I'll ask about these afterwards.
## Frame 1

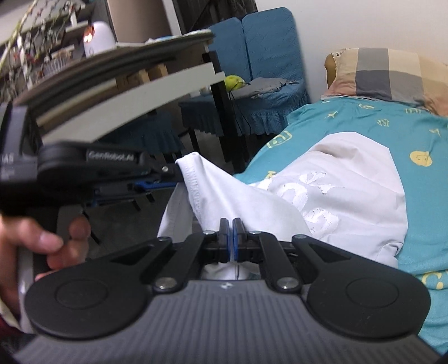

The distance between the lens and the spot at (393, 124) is 481 mm.
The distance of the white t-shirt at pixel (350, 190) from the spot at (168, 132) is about 1112 mm.
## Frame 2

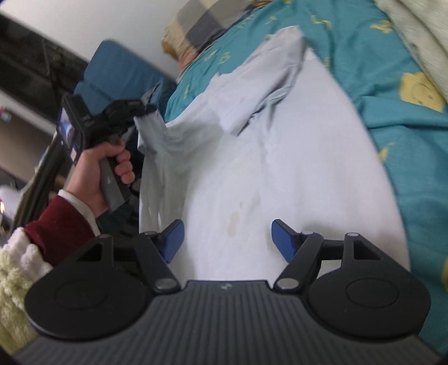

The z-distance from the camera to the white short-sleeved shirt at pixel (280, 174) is 241 mm.
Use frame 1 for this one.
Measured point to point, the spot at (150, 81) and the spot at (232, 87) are 629 mm apart.
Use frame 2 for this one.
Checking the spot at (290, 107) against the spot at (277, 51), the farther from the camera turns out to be the spot at (277, 51).
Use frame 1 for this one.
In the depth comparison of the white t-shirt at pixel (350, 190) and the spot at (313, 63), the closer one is the white t-shirt at pixel (350, 190).
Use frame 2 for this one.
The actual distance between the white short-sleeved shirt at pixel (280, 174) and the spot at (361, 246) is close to 170 mm.
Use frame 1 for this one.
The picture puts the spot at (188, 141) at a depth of 1731 mm.
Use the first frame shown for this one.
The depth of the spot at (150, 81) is 603 mm.
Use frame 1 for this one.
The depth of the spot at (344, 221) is 222 mm.
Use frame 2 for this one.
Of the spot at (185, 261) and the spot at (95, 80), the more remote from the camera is the spot at (95, 80).
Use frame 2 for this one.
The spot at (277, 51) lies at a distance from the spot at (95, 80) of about 1354 mm.
